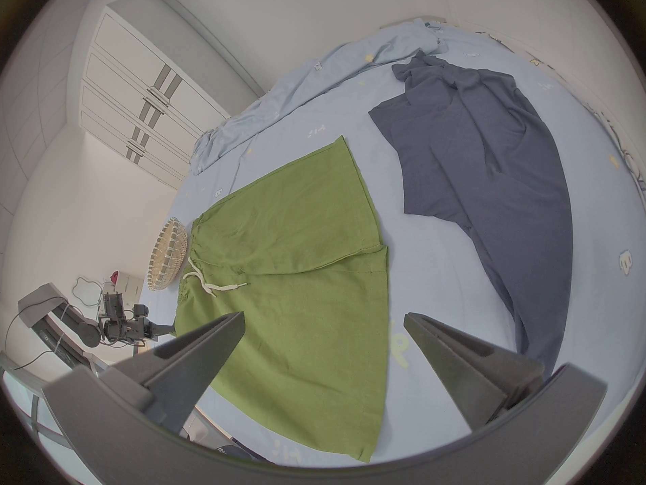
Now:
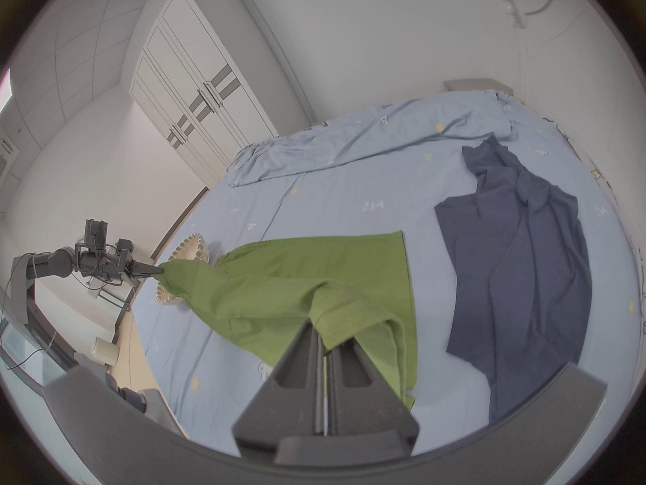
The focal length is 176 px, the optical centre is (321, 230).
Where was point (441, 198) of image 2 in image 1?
[374, 105]
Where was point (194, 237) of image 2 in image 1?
[170, 223]
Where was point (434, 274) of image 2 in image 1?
[376, 157]
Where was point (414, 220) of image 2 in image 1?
[352, 128]
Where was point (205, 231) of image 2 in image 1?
[181, 219]
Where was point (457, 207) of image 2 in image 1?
[389, 106]
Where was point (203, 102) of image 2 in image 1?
[151, 108]
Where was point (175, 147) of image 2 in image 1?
[136, 162]
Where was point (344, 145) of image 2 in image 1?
[286, 97]
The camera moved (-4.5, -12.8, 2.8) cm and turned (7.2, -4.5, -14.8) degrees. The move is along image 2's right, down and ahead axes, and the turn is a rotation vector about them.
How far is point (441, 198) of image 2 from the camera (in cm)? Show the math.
In image 1: (374, 105)
Lens distortion: too large to triangulate
Depth by eye ≈ 33.2 cm
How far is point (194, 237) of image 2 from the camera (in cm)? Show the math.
In image 1: (170, 223)
Lens distortion: too large to triangulate
Depth by eye ≈ 58.3 cm
